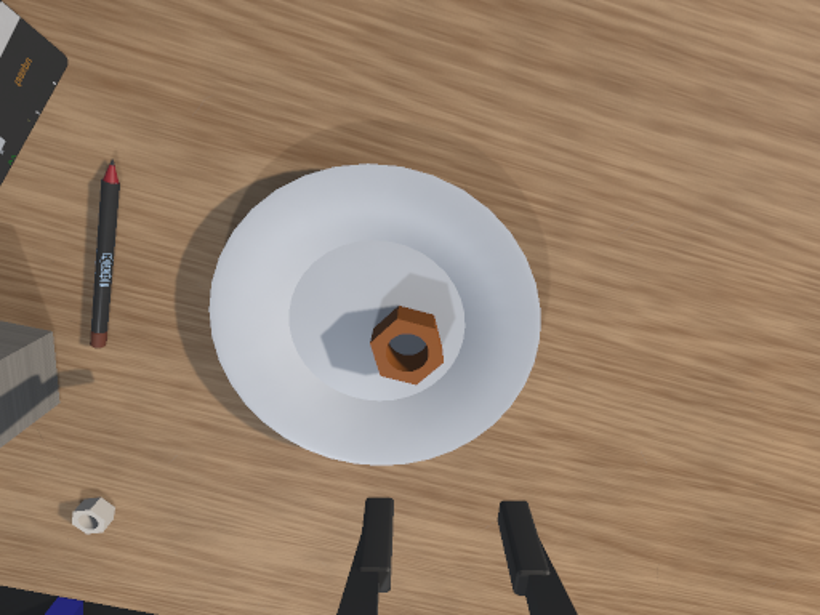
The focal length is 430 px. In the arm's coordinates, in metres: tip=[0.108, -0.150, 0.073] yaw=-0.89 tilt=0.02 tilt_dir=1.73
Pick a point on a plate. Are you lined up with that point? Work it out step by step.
Plate: pixel (351, 277)
Spot straight below the gripper: (433, 336)
Error right in the picture ≈ -0.040 m
Error up in the picture ≈ 0.022 m
Picture right, in the arm's axes = (cos(yaw), sin(yaw)) = (cos(-0.89), sin(-0.89)) = (0.629, -0.777)
Picture up, in the arm's axes = (-sin(yaw), cos(yaw)) = (0.777, 0.629)
Move = error right × picture right + error up × picture up = -0.040 × (0.629, -0.777) + 0.022 × (0.777, 0.629) = (-0.008, 0.045) m
Target = tip + move = (0.108, -0.150) + (-0.008, 0.045) = (0.100, -0.105) m
Distance to move = √((-0.008)² + 0.045²) = 0.046 m
Lined up (within 0.02 m)? 0.046 ≥ 0.02, so no
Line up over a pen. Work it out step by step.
Pen: pixel (104, 257)
Spot straight below the gripper: (433, 336)
Error right in the picture ≈ -0.157 m
Error up in the picture ≈ 0.030 m
Picture right, in the arm's axes = (cos(yaw), sin(yaw)) = (cos(-0.89), sin(-0.89)) = (0.629, -0.777)
Picture up, in the arm's axes = (-sin(yaw), cos(yaw)) = (0.777, 0.629)
Move = error right × picture right + error up × picture up = -0.157 × (0.629, -0.777) + 0.030 × (0.777, 0.629) = (-0.075, 0.141) m
Target = tip + move = (0.108, -0.150) + (-0.075, 0.141) = (0.033, -0.009) m
Distance to move = √((-0.075)² + 0.141²) = 0.160 m
Lined up already (within 0.02 m)? 0.160 ≥ 0.02, so no
